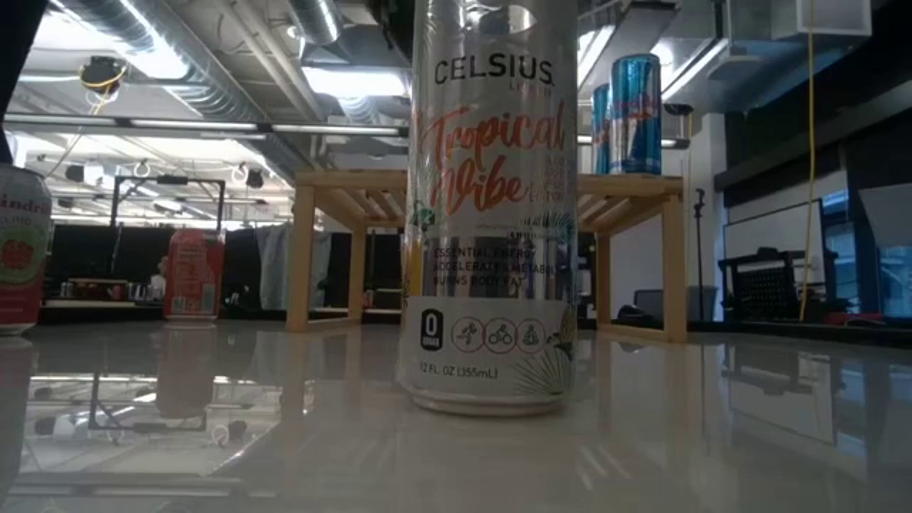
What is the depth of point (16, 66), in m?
0.398
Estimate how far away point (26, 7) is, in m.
0.393
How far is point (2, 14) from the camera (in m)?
0.377
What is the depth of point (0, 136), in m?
0.399
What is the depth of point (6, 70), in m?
0.392
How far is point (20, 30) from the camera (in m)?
0.394
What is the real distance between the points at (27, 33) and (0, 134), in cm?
9.0
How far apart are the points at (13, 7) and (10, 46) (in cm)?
3.1
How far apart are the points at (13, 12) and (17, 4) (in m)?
0.007
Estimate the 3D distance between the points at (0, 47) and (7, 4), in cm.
3.5
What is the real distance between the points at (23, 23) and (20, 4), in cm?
1.4
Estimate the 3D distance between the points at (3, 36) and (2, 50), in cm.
1.1
